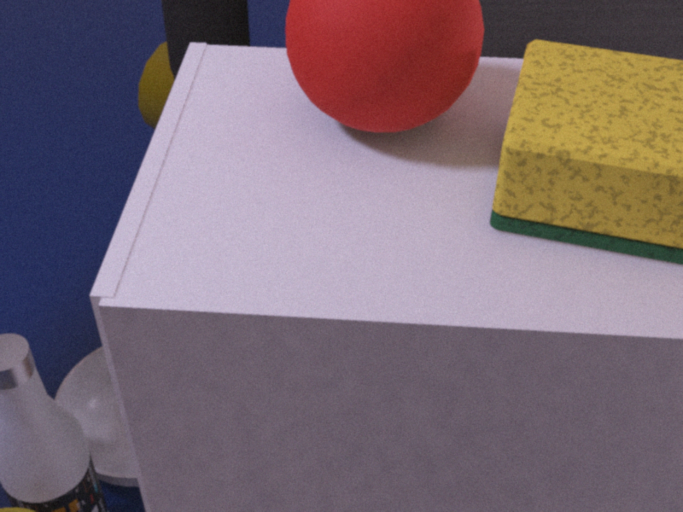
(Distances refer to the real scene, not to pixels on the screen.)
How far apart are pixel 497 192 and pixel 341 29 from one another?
76mm

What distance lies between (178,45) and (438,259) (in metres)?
0.580

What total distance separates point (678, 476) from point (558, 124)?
13.4cm

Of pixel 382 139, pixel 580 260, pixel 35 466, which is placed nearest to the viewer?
pixel 580 260

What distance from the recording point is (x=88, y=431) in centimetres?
73.7

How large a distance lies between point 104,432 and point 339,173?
0.508m

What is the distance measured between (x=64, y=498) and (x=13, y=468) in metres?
0.045

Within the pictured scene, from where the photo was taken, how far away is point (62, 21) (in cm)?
130.5

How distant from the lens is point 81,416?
2.429ft

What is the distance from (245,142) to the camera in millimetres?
333

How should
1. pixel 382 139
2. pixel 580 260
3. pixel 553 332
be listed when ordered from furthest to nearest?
pixel 382 139
pixel 580 260
pixel 553 332

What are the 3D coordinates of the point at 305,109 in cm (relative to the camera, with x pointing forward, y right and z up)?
(35.0, -1.5, 5.9)

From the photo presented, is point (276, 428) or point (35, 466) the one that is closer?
point (276, 428)

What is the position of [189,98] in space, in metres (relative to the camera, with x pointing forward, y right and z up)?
(0.355, -0.063, 0.065)

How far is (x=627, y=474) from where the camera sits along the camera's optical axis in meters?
0.309

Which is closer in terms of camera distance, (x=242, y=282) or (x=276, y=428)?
(x=242, y=282)

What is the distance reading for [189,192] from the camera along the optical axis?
31.0 centimetres

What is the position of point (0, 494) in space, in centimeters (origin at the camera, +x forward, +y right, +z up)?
(70.8, -27.9, -19.5)

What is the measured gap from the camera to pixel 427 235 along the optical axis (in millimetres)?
294

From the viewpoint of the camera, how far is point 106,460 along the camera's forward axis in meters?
0.723

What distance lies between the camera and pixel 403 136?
33.7cm

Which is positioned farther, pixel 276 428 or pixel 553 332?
pixel 276 428

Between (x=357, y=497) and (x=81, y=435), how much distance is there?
312 millimetres
